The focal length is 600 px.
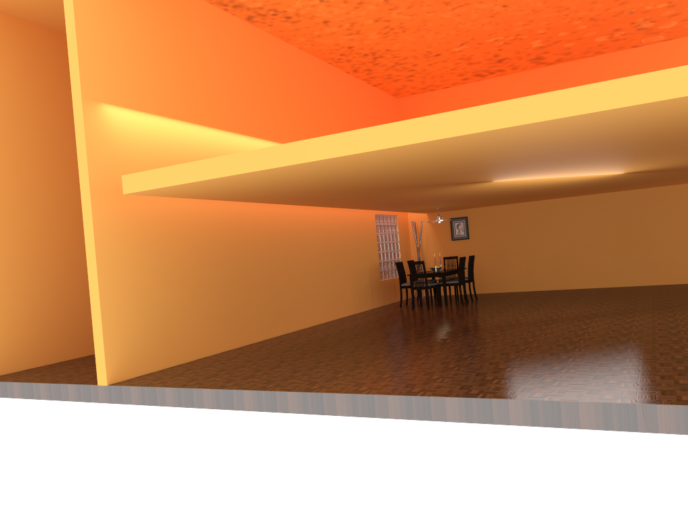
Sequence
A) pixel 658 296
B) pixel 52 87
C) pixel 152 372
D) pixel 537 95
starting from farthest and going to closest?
pixel 658 296
pixel 52 87
pixel 152 372
pixel 537 95

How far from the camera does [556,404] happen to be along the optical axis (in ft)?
12.0

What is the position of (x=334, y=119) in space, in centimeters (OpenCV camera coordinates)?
(-16, -231, 991)

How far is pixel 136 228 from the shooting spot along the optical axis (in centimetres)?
594

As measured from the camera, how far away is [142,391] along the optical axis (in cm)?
529

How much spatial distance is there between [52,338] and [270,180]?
3930 mm

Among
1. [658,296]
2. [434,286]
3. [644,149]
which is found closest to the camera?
[644,149]

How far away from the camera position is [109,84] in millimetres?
5783

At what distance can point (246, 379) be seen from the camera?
5177mm

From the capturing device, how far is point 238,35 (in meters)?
7.70

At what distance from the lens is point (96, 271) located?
18.0ft

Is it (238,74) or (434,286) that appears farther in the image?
(434,286)

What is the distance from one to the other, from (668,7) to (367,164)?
261 inches

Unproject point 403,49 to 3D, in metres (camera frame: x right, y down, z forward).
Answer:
(0.95, -3.33, 9.50)

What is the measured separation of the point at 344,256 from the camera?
987 cm

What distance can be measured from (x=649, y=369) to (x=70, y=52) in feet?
18.3

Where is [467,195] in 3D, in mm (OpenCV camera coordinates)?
(1792, -908, 8613)

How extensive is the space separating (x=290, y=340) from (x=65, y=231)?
10.4 ft

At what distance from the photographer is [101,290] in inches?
217

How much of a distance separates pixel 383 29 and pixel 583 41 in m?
3.68

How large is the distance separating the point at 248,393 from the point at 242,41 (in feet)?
16.3

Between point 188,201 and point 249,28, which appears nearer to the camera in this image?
point 188,201

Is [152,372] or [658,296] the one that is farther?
[658,296]
